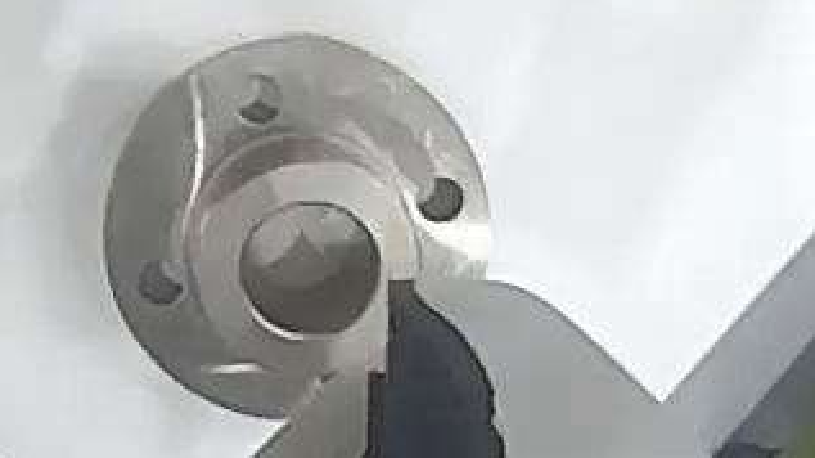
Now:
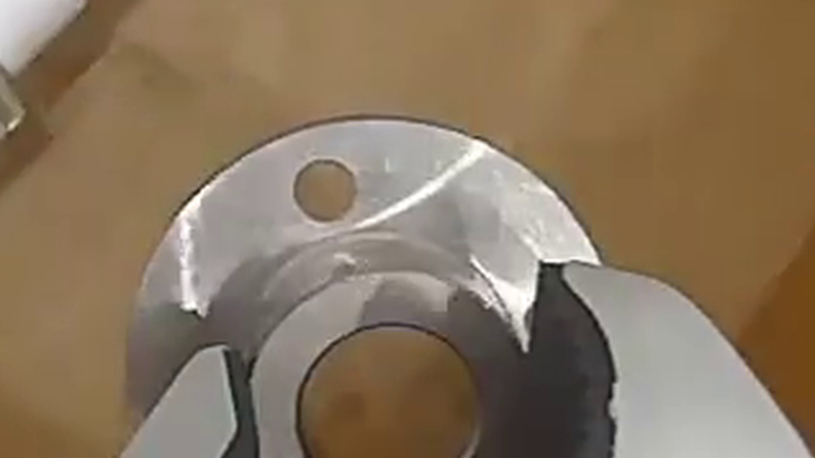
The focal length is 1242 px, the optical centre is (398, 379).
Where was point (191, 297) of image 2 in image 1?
moved
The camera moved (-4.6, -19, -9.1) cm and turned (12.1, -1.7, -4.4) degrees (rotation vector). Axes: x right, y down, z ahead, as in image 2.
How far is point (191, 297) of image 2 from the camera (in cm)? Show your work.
In image 1: it moved, so can't triangulate
Depth ≈ 13.5 cm
